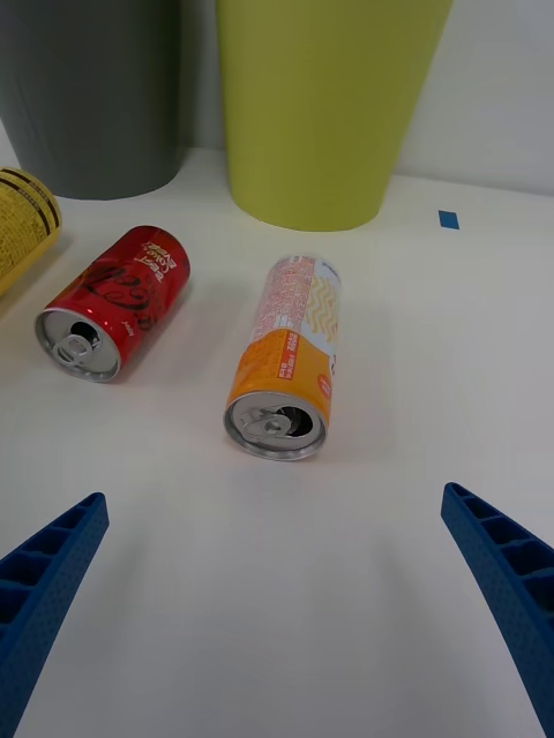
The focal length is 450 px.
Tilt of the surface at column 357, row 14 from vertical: 8°
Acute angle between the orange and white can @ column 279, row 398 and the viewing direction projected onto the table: 3°
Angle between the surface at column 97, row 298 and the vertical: 74°
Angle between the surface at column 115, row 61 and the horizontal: 81°
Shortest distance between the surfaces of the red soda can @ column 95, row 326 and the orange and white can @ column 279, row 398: 5.9 cm
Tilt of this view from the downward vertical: 45°
